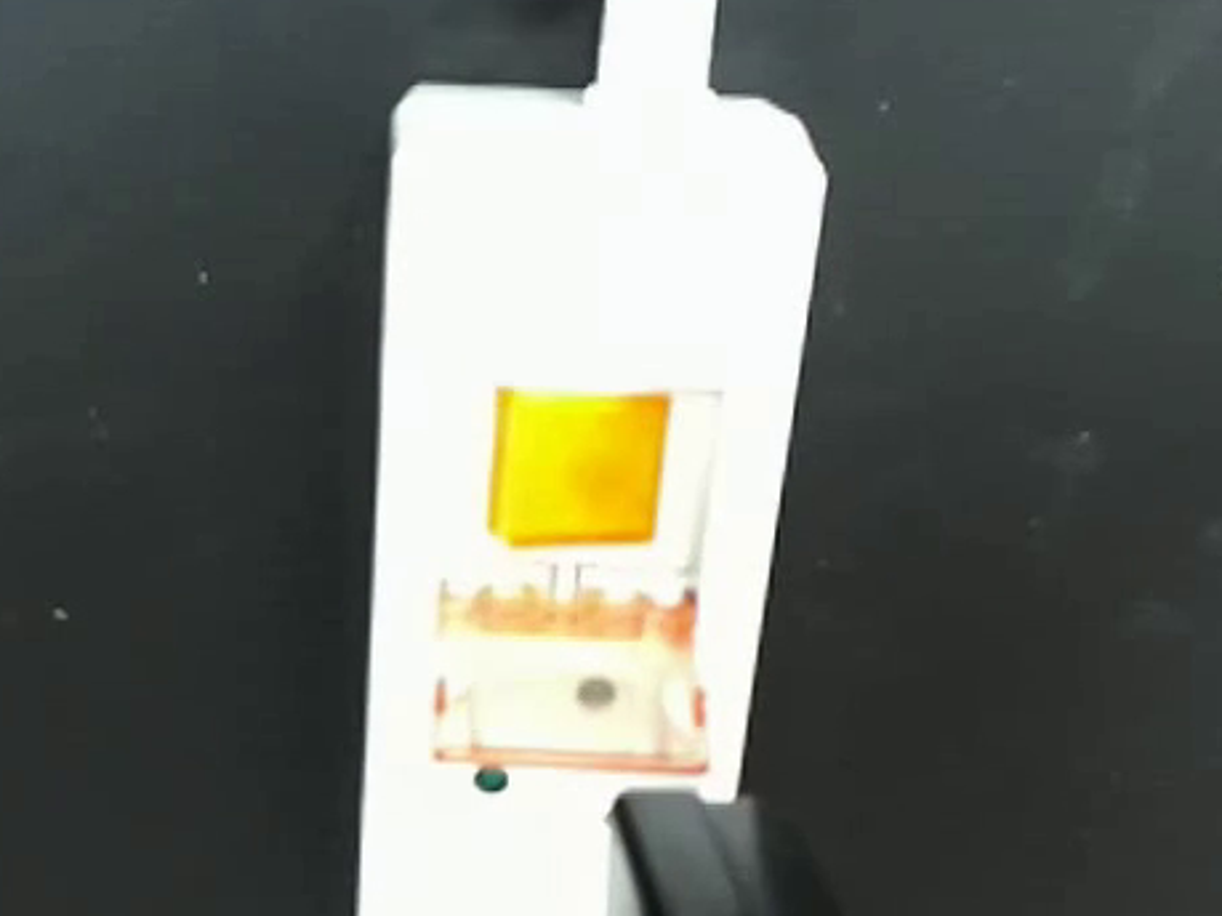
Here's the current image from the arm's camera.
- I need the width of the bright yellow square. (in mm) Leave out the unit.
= 20
